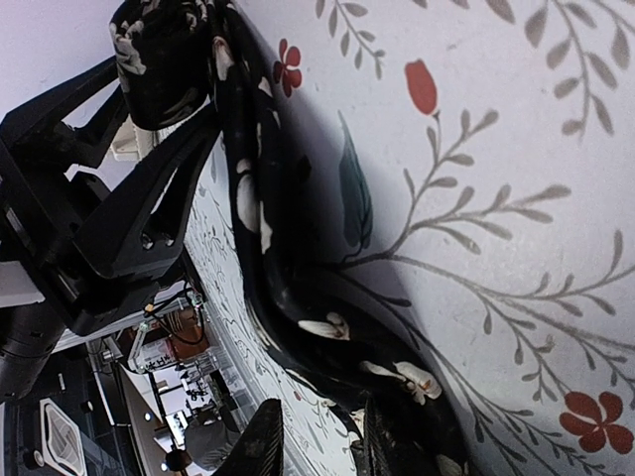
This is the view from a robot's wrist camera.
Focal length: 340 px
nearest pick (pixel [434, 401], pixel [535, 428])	Pixel [535, 428]
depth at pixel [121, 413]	84 cm
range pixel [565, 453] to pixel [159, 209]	17 cm
